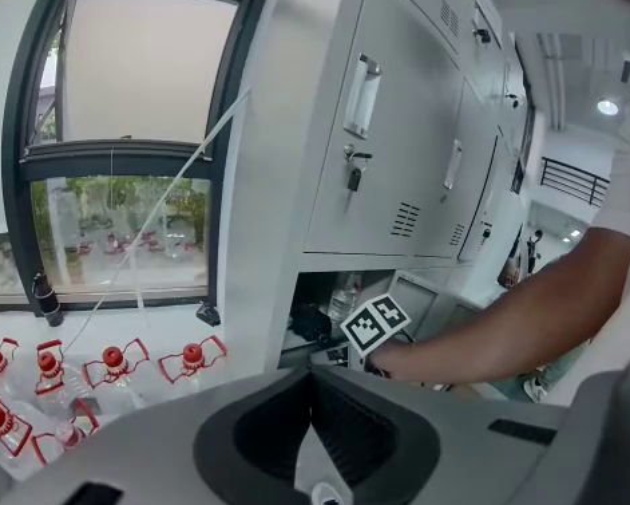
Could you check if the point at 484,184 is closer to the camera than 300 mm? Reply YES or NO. NO
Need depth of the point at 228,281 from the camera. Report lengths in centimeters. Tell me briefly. The point at 228,281 sits 60.3 cm from the camera.
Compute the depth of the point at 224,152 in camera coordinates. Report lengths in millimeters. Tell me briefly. The distance between the lens and the point at 224,152 is 744 mm.
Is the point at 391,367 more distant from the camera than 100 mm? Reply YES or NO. YES
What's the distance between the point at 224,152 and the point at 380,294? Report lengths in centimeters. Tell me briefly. The Euclidean distance from the point at 224,152 to the point at 380,294 measures 78.6 cm.
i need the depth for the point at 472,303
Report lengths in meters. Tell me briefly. From the lens, the point at 472,303 is about 0.356 m away.
